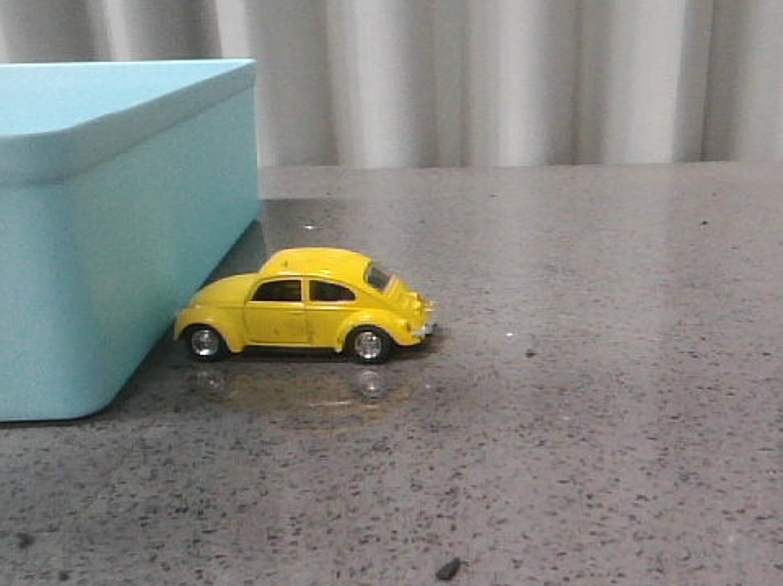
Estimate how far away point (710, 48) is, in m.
0.77
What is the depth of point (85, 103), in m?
0.53
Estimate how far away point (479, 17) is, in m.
0.75
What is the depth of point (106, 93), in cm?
53.0
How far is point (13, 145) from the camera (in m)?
0.24
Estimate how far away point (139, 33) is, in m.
0.69
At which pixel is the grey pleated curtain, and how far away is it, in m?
(518, 65), 0.690 m
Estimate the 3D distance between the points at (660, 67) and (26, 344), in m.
0.58
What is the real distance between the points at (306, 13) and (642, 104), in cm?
31.9
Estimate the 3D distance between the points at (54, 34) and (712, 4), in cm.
60.6
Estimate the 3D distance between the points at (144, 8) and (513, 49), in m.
0.32
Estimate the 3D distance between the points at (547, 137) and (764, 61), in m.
0.21
